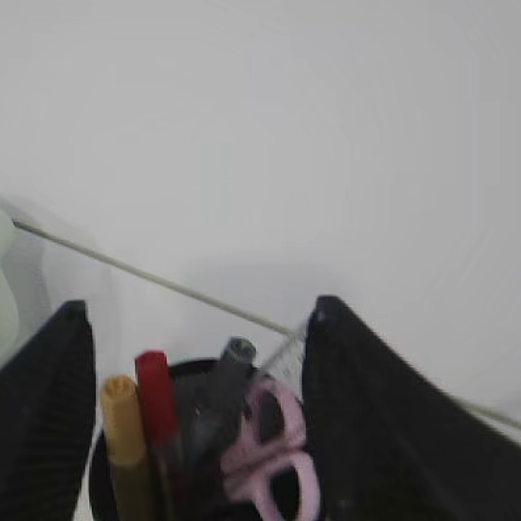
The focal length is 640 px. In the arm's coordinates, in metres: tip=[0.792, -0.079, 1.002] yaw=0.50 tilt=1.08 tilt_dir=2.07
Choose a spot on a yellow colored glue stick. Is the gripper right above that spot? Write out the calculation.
Yellow colored glue stick: at (124, 427)
Spot straight below the gripper: (189, 481)
Gap right in the image ≈ -0.021 m
Gap up in the image ≈ 0.012 m
Image right, in the arm's axes = (cos(yaw), sin(yaw)) = (cos(0.50), sin(0.50)) = (0.878, 0.479)
Image up, in the arm's axes = (-sin(yaw), cos(yaw)) = (-0.479, 0.878)
Move = gap right × image right + gap up × image up = -0.021 × (0.878, 0.479) + 0.012 × (-0.479, 0.878) = (-0.024, 0.000) m
Target = tip + move = (0.792, -0.079) + (-0.024, 0.000) = (0.768, -0.079) m
Length of the move = √((-0.024)² + 0.000²) = 0.024 m
Lined up (within 0.02 m)? 0.024 ≥ 0.02, so no
